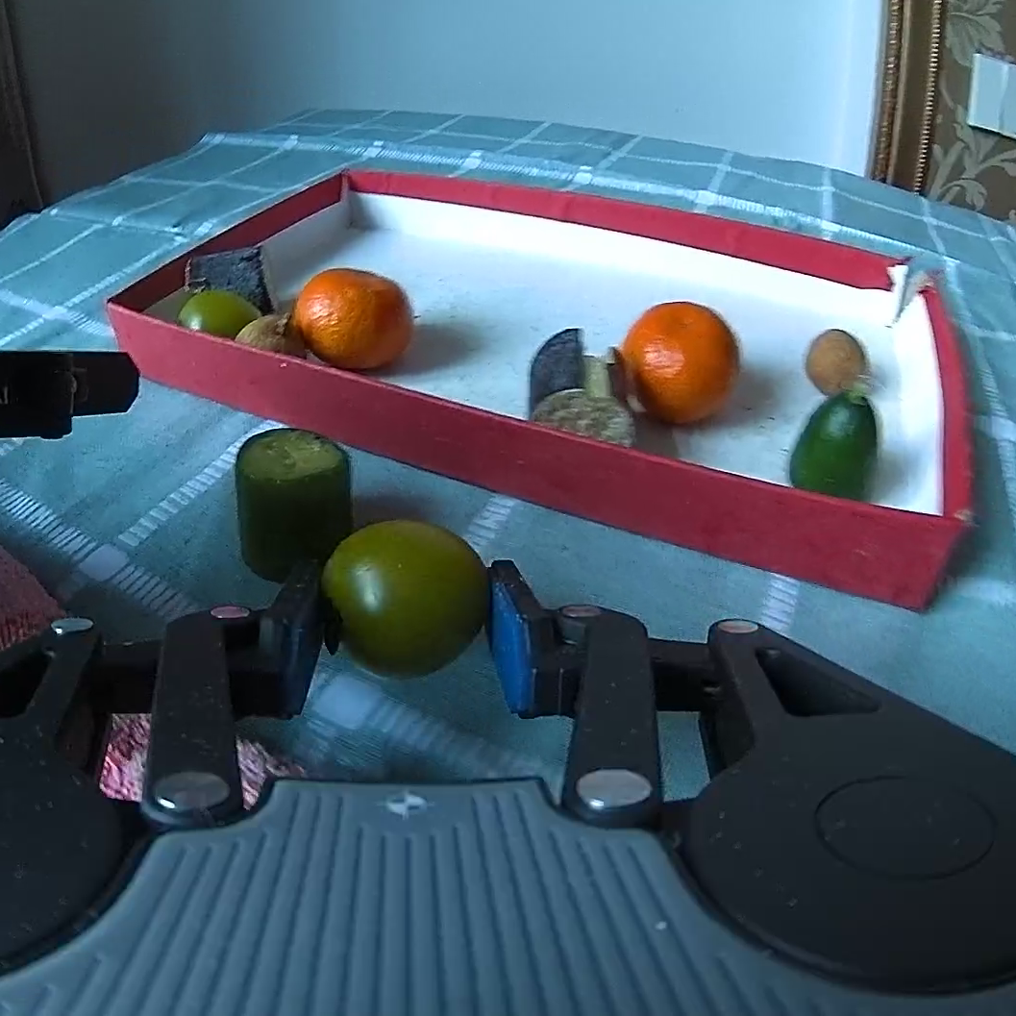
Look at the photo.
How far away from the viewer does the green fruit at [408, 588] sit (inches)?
About 4.8 inches
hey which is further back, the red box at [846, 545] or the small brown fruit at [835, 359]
The small brown fruit
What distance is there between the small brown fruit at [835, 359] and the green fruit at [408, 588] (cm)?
About 20.9 centimeters
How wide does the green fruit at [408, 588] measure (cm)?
About 2.7 centimeters
